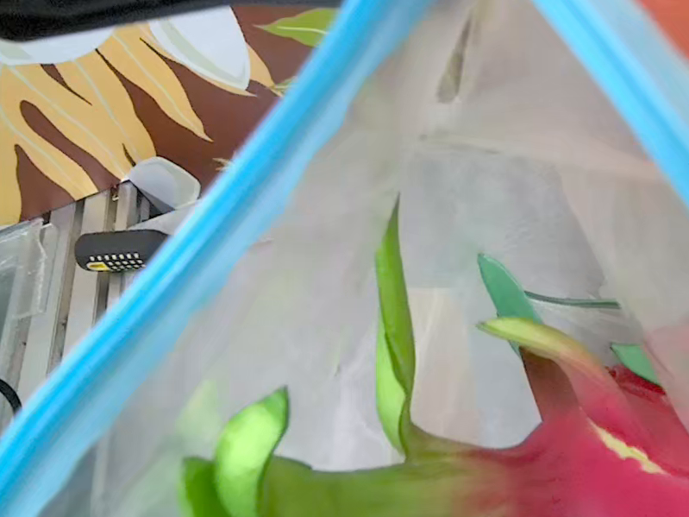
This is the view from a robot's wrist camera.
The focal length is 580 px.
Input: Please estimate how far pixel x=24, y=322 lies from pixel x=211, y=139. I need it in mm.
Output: ~192 mm
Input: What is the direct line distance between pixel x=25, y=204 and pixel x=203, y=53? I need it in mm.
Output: ~204 mm
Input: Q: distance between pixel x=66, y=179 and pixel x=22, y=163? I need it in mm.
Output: ~31 mm
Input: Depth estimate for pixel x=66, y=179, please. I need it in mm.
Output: ~553 mm
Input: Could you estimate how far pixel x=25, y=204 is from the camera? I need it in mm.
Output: ~564 mm
